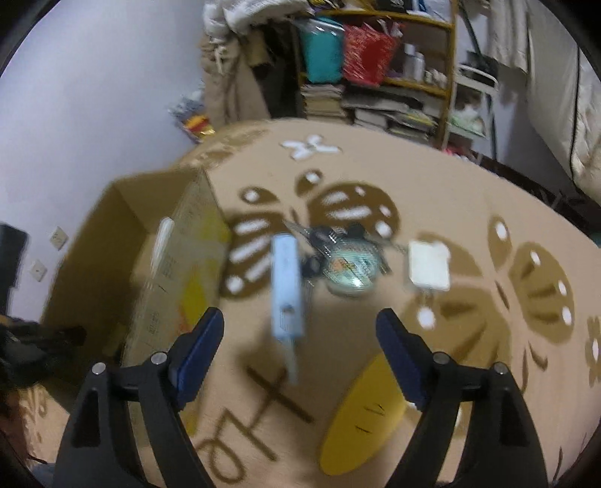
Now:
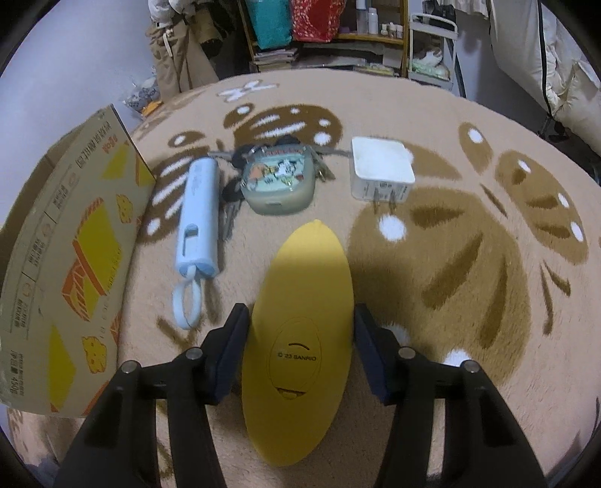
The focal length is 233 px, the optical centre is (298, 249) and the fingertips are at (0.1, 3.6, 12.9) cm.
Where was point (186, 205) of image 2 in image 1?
[278, 282]
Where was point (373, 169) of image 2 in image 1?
[422, 276]
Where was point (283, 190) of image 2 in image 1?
[359, 287]
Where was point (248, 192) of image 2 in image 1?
[331, 282]
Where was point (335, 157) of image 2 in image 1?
[393, 251]
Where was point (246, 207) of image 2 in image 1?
[323, 286]
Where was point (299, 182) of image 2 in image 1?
[371, 282]
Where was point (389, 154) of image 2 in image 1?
[434, 262]
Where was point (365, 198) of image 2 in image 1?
[411, 292]
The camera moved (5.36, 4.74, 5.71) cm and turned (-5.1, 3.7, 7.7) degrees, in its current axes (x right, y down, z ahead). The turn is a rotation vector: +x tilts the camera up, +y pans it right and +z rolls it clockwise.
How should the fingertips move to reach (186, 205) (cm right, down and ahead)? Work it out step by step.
In image 1: (278, 282)
Lens distortion: too large to triangulate
Depth by eye ~ 15.4 cm
Right of the camera ~ -8.2 cm
Down from the camera ~ -3.2 cm
Offset = (right, down, depth) - fingertips = (-8.2, -3.2, 15.4) - (0.1, 3.6, 12.9) = (-8.3, -6.8, 2.5) cm
Between the fingers? no
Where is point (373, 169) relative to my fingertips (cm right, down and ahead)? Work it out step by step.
In image 1: (422, 276)
Lens distortion: too large to triangulate
Depth by eye ~ 14.8 cm
Right of the camera ~ 5.2 cm
Down from the camera ~ -5.5 cm
Offset = (right, down, depth) - fingertips = (5.2, -5.5, 14.8) - (0.1, 3.6, 12.9) = (5.1, -9.1, 1.9) cm
Between the fingers? no
